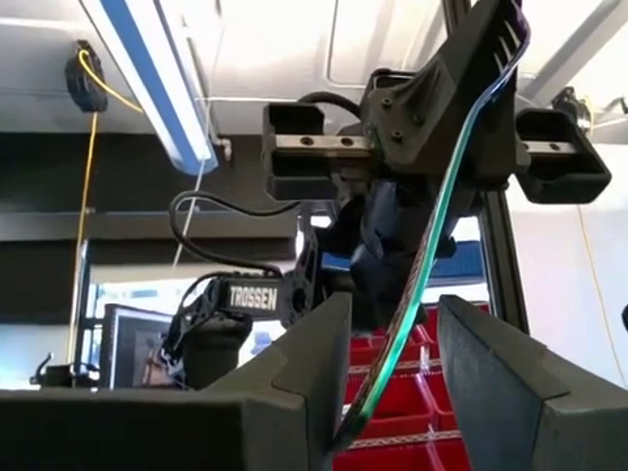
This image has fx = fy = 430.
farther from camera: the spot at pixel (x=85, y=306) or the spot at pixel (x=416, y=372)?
The spot at pixel (x=85, y=306).

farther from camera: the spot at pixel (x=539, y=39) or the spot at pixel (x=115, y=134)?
The spot at pixel (x=115, y=134).

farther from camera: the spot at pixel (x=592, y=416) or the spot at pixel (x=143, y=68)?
The spot at pixel (x=143, y=68).

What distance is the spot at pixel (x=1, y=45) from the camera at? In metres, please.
2.56 meters.

